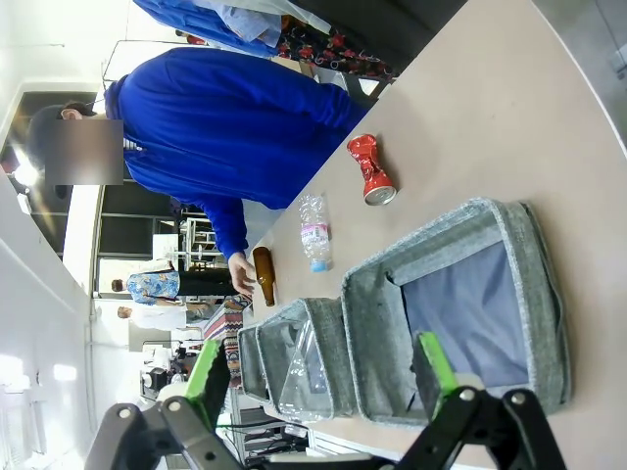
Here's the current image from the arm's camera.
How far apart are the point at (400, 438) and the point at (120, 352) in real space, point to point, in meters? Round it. Straight line: 5.72m.
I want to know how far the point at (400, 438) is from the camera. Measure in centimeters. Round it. Approximately 50cm.
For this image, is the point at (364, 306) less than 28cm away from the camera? No.
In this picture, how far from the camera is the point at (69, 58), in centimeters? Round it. Approximately 357cm.
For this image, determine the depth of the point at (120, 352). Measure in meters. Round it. It's roughly 4.95m from the lens.
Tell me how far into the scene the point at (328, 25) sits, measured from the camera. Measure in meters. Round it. Roughly 0.77m.
